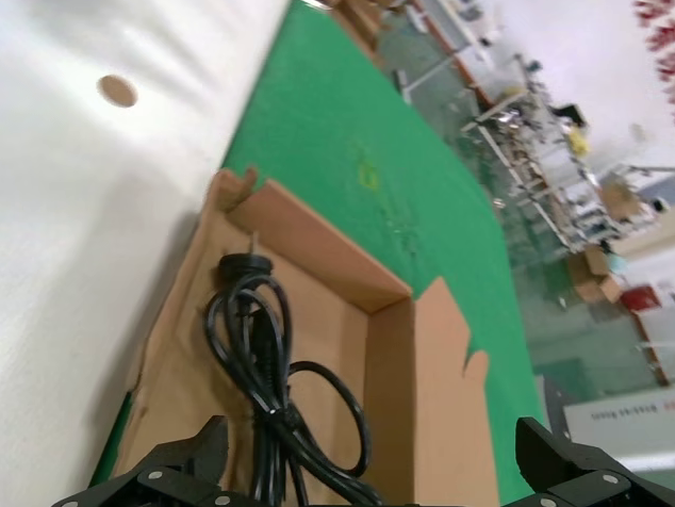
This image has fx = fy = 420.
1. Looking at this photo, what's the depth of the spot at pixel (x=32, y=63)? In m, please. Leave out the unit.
0.27
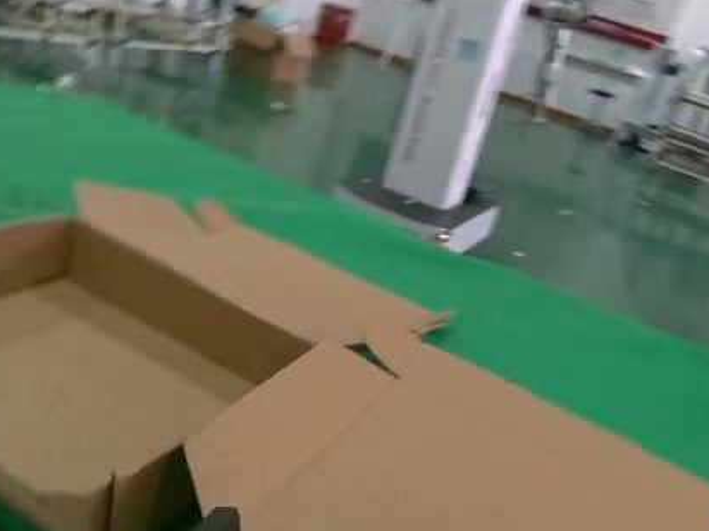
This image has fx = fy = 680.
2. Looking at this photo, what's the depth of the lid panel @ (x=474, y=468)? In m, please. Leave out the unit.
0.38
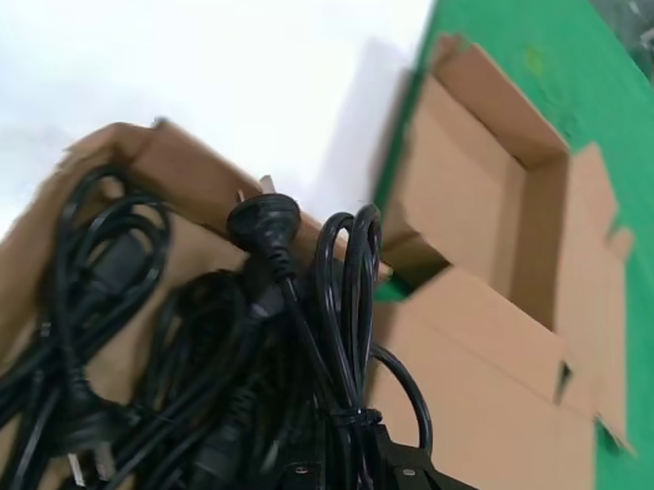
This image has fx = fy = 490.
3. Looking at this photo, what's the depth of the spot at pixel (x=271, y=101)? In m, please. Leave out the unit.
0.39
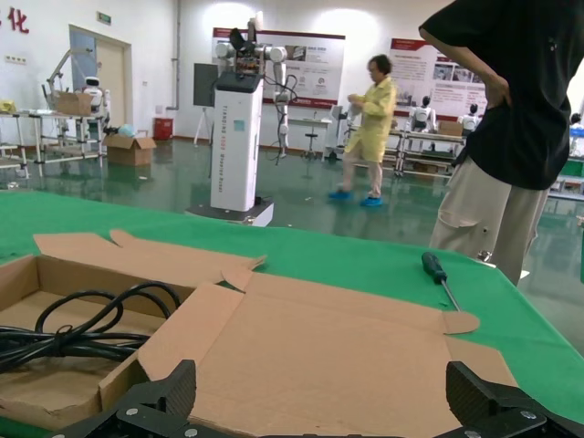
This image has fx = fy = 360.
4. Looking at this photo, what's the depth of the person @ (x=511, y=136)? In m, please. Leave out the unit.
1.13
